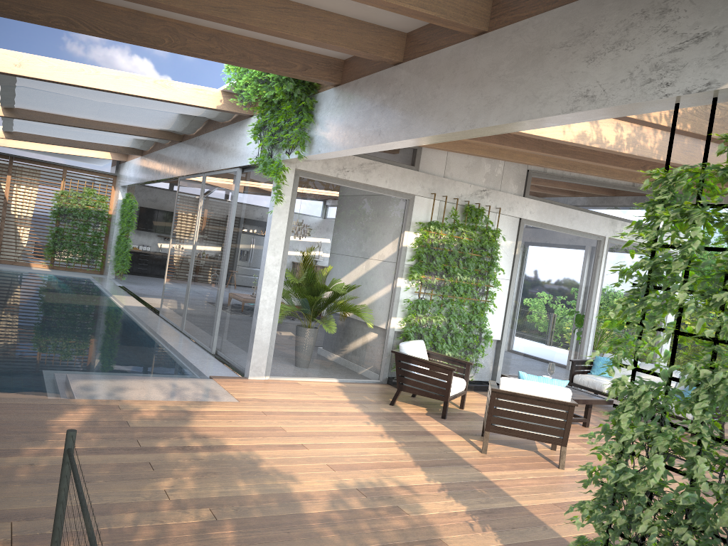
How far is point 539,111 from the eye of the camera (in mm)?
3941

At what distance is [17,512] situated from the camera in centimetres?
349

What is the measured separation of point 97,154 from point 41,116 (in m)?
6.85

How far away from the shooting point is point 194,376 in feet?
25.7

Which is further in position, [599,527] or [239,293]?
[239,293]

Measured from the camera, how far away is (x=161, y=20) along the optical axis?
18.4 feet

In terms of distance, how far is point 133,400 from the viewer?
6.05m

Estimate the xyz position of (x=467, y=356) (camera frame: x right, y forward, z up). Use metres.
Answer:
(1.50, 9.12, -1.21)

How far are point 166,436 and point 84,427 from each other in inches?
25.4

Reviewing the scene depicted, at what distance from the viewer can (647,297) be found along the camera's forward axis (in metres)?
3.08

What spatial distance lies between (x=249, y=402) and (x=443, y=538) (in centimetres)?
318

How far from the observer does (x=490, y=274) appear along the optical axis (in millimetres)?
9145

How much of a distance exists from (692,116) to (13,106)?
10.4 m

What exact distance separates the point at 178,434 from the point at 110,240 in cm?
1523

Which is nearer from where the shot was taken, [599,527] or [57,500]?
[57,500]

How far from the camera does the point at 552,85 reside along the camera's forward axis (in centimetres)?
387

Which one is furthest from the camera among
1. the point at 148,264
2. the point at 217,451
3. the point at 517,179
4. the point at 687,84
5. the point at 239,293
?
the point at 148,264

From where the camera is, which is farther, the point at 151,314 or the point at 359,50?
the point at 151,314

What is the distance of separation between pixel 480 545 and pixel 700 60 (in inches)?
119

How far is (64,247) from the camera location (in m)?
18.7

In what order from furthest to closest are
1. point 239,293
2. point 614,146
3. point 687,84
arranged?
point 239,293, point 614,146, point 687,84

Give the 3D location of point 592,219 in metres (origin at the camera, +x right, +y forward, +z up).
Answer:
(3.79, 10.45, 0.89)

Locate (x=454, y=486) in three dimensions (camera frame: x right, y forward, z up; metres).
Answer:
(0.72, 4.99, -1.69)
